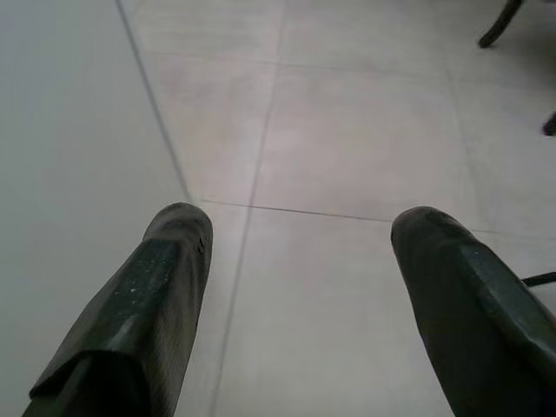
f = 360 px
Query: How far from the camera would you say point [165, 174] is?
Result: 56.8 centimeters or so.
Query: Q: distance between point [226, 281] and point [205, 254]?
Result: They're about 68.0 centimeters apart.
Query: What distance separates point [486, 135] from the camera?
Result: Somewhere near 97.0 centimeters.
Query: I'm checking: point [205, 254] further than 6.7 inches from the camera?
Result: no
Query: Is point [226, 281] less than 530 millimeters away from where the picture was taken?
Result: no
